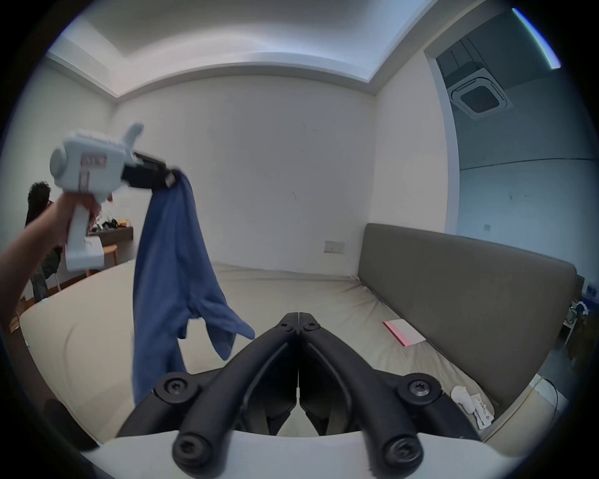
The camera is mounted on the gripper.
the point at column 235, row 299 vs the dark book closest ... no dark book in view
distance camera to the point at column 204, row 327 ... 61.5 centimetres
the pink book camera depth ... 70.2 centimetres
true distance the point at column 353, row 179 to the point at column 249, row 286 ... 119.8 centimetres
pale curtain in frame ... nope
